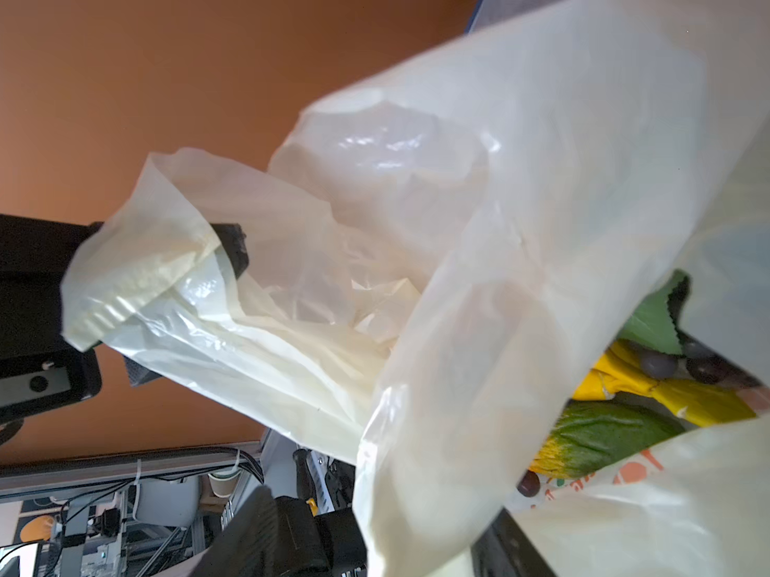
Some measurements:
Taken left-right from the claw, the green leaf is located 5.9 inches right.
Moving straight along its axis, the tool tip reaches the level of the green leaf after 4.0 inches.
